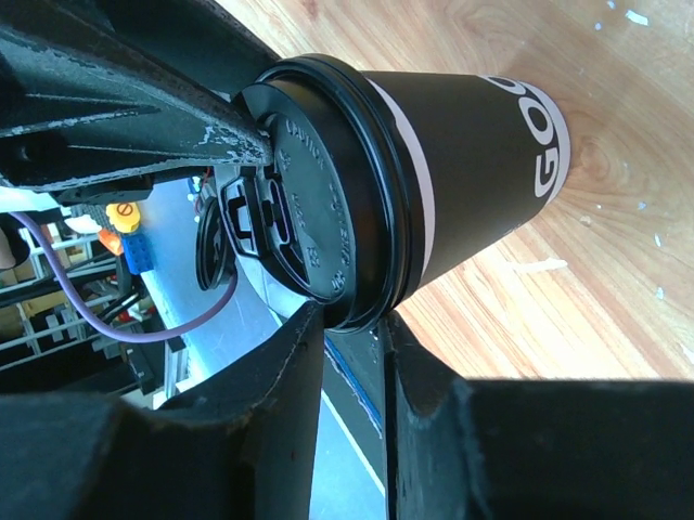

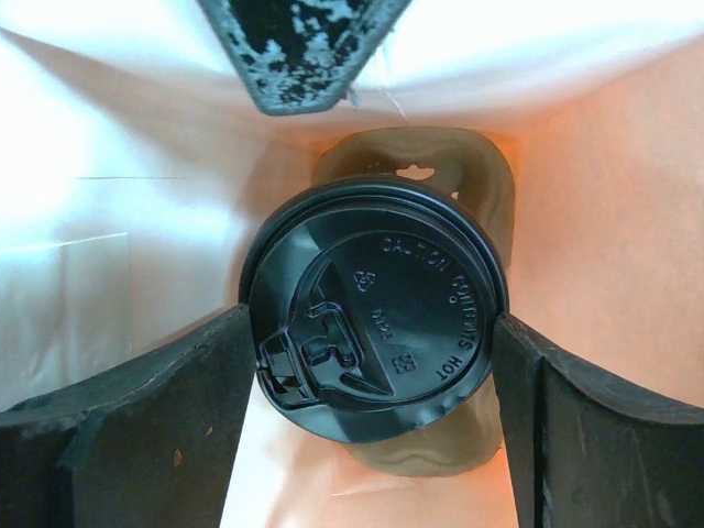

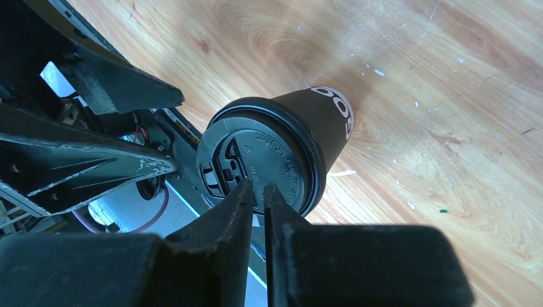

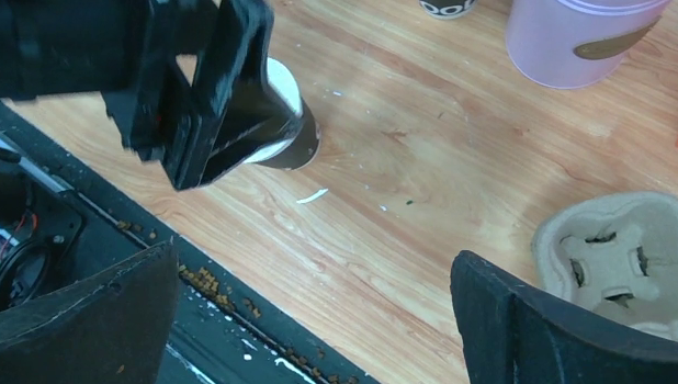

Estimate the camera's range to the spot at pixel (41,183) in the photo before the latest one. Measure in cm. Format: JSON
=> {"estimate_cm": 15.7}
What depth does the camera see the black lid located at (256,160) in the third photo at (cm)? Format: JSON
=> {"estimate_cm": 16.8}
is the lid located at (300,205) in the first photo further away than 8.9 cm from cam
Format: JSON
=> {"estimate": true}
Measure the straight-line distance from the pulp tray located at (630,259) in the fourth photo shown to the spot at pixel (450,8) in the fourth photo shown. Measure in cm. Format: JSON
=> {"estimate_cm": 26.1}
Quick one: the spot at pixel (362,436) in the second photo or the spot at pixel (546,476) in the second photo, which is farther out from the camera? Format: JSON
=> {"estimate": "spot at pixel (362,436) in the second photo"}
